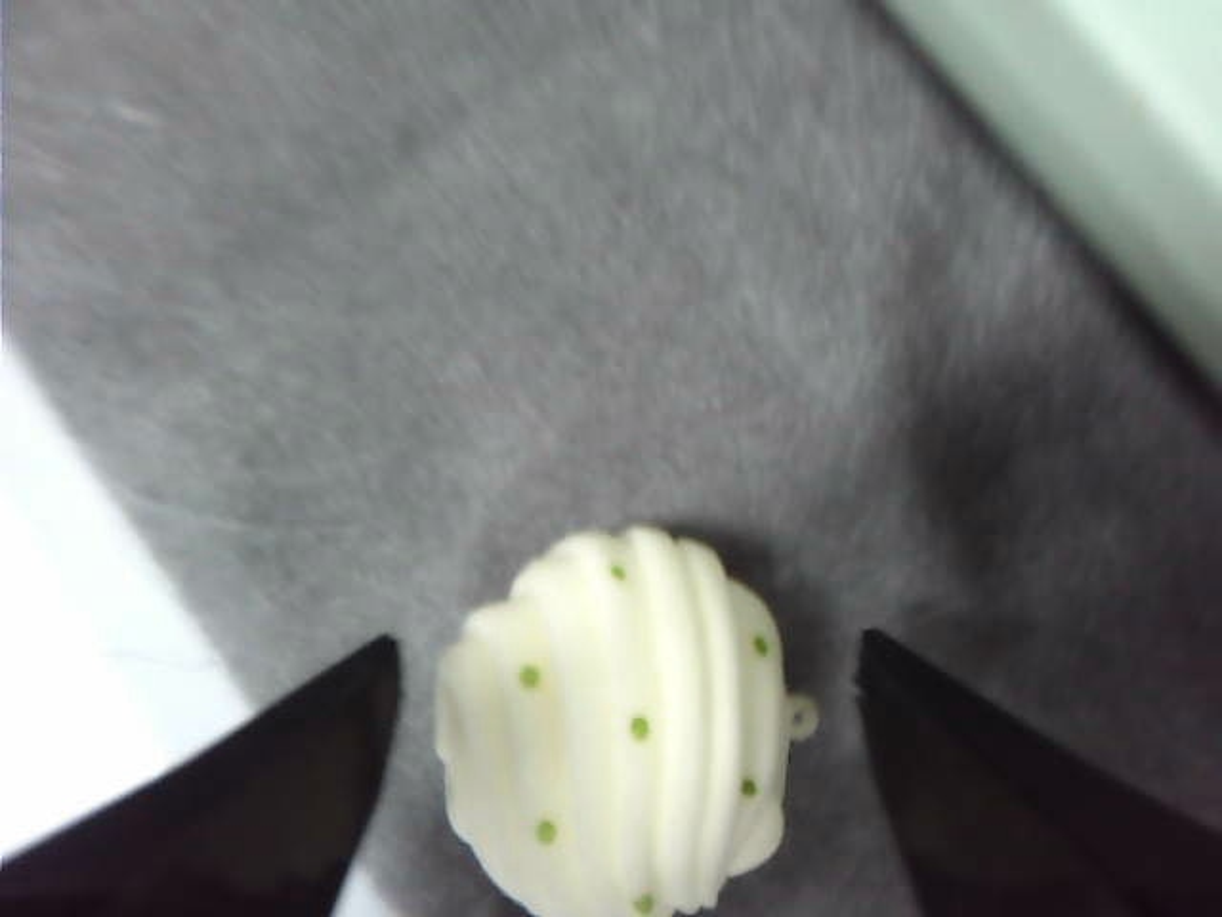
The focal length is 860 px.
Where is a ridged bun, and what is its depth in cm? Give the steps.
Position in the image: (623, 715)
Opposite edges: (475, 858), (769, 608)
Size in the image = sqrt((769 - 475)^2 + (858 - 608)^2) = 386 px
True size ≈ 5.4 cm
Distance = focal length * true size / size in the image = 860 * 5.4 / 386 = 12.0 cm
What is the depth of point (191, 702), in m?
0.148
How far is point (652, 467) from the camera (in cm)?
14.8
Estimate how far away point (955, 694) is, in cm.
10.0
